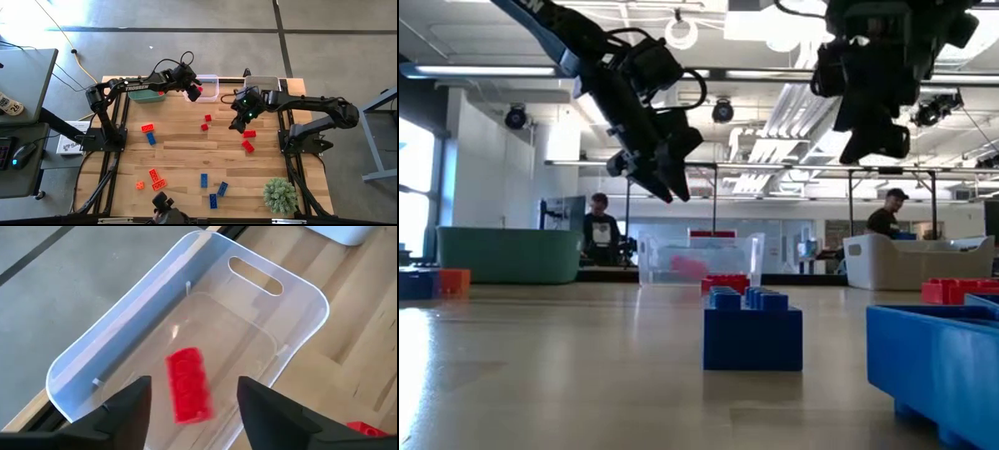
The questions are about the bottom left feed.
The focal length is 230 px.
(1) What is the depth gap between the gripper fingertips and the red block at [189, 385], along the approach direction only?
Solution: 3.8 in
